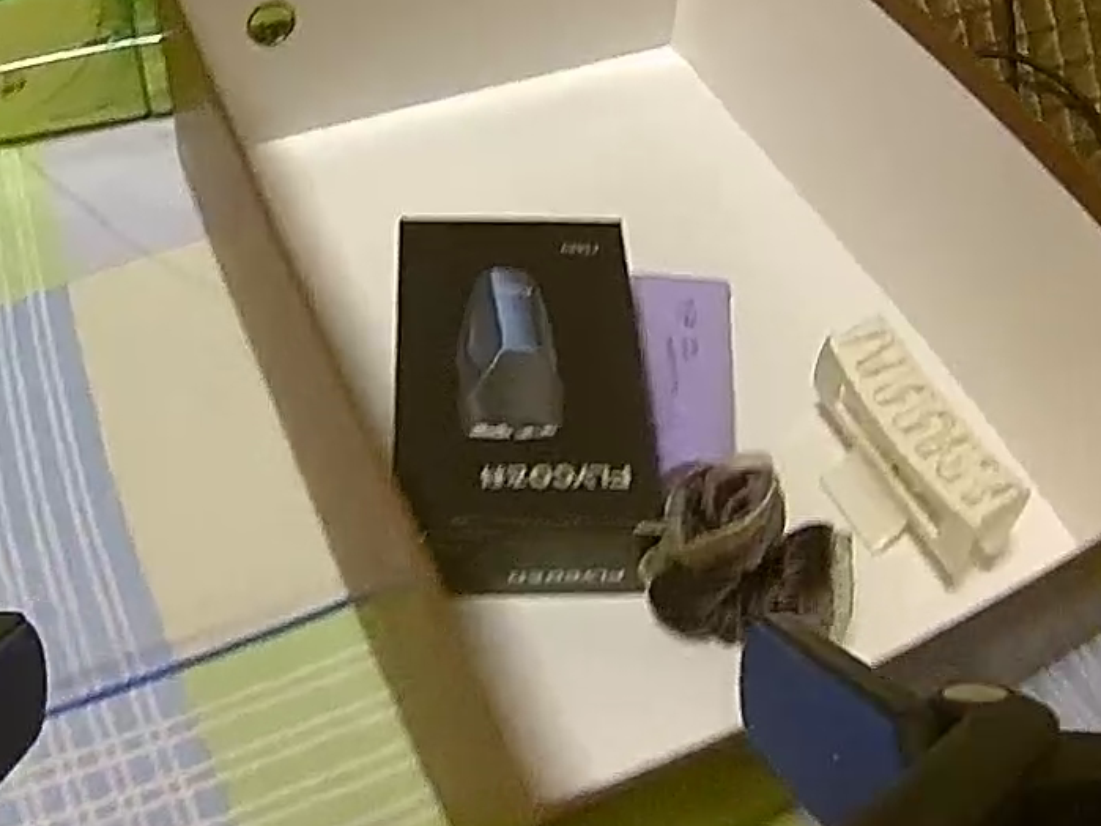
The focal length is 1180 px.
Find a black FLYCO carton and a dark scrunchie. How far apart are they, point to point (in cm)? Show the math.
Black FLYCO carton: pixel (517, 382), depth ≈ 35.9 cm
Dark scrunchie: pixel (719, 566), depth ≈ 31.7 cm
Gap in the image plane ≈ 7.4 cm
Depth gap = 35.9 - 31.7 = 4.2 cm
Distance = √(gap in the image plane² + depth gap²) = √(7.4² + 4.2²) = 8.5 cm
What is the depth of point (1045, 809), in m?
0.082
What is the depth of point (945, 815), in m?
0.075
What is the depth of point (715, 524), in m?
0.337
